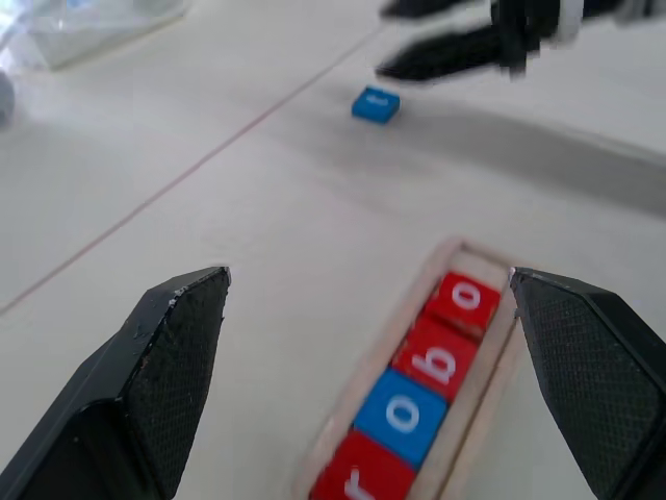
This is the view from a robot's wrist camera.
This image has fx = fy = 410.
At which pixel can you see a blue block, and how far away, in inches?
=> <375, 105>, 12.8 inches
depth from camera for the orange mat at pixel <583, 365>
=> not found
